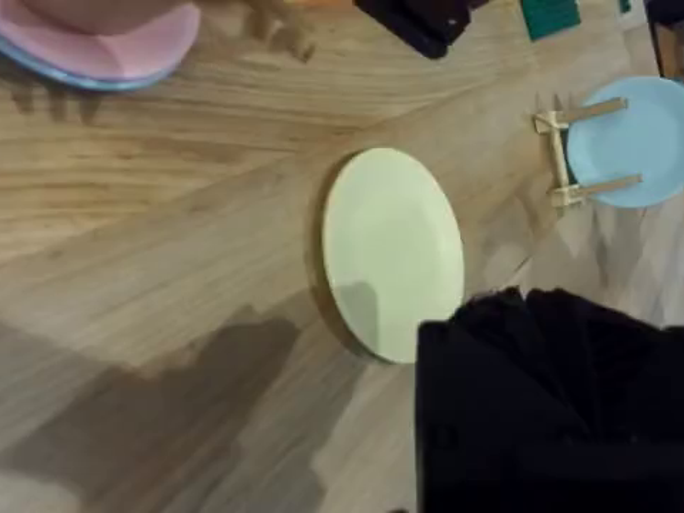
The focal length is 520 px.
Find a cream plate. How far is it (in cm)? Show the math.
Pixel: (391, 230)
Opposite edges: (375, 148), (411, 362)
Size in the image = √((411 - 375)² + (362 - 148)²) = 217 px
True size ≈ 11.5 cm
Depth = focal length × true size / size in the image = 520 × 11.5 / 217 = 27.6 cm
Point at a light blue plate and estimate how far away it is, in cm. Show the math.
Pixel: (647, 140)
Opposite edges: (639, 77), (639, 207)
Size in the image = 207 - 77 = 130 px
True size ≈ 11.2 cm
Depth = focal length × true size / size in the image = 520 × 11.2 / 130 = 44.8 cm
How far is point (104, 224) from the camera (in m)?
0.17
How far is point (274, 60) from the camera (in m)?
0.24
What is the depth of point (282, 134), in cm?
23.4
